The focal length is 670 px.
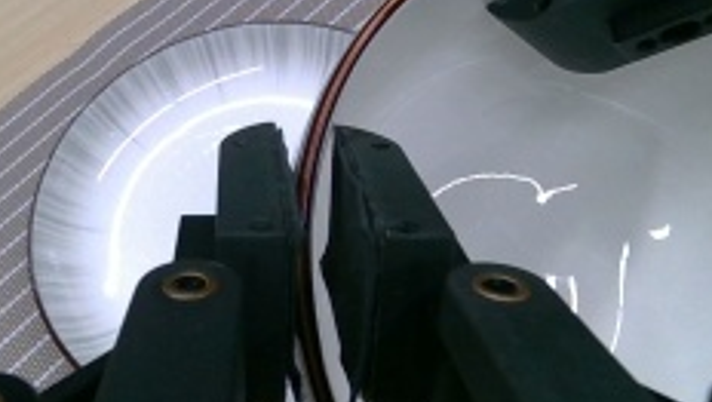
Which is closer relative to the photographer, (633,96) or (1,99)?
(633,96)

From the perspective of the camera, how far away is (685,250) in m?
0.157

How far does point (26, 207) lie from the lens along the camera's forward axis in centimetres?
30.1

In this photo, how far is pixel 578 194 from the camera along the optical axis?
160 mm

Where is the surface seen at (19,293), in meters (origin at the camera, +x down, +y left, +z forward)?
(0.041, 0.149, 0.279)

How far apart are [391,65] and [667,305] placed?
0.290 feet

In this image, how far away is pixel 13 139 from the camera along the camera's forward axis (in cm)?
32.1

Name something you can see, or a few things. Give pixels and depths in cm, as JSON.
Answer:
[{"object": "bowl", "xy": [639, 243], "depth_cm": 15.9}, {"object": "plate", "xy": [121, 182], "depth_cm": 29.1}]

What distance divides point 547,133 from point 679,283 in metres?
0.042

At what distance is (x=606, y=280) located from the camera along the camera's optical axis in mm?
159

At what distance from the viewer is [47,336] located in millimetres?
270

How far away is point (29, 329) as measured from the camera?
27.1 centimetres

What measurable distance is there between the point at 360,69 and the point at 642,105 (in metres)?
0.075

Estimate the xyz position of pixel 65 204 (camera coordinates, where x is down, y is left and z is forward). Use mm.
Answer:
(2, 125, 273)

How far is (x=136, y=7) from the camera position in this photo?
36.2 centimetres

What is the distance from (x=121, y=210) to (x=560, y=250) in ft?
0.641

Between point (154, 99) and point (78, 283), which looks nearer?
point (78, 283)

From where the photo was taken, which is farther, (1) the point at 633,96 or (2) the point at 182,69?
(2) the point at 182,69
